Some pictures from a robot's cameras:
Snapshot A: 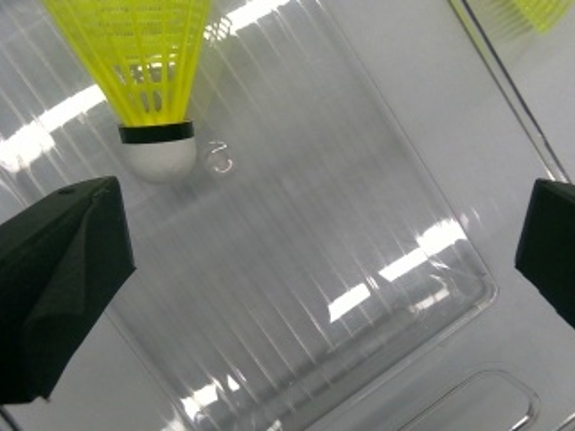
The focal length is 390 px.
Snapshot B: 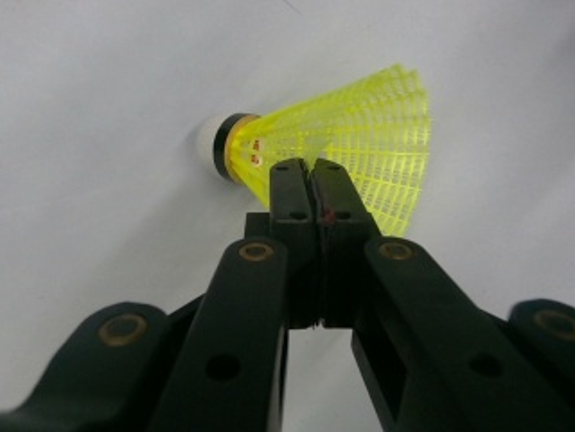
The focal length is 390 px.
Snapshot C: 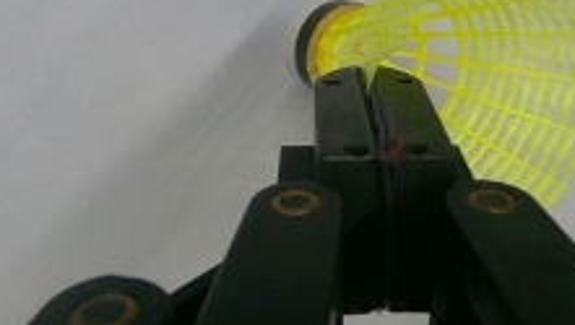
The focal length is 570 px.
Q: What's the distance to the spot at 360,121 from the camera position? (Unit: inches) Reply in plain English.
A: That's 3.8in.
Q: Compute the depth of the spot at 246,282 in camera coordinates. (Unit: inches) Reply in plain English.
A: 2.5in.
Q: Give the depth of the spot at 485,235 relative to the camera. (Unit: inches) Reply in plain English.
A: It's about 2.7in away.
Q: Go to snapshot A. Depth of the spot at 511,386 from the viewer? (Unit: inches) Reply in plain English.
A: The camera is 7.4in from the spot at 511,386.
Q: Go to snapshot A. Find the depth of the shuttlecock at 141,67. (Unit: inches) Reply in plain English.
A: Close to 5.1in.
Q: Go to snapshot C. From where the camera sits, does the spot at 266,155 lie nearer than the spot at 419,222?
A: no
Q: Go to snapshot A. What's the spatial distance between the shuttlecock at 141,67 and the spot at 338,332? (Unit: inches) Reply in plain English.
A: It comes to 5.3in.
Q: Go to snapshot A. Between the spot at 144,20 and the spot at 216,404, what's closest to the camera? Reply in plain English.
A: Closer: the spot at 144,20
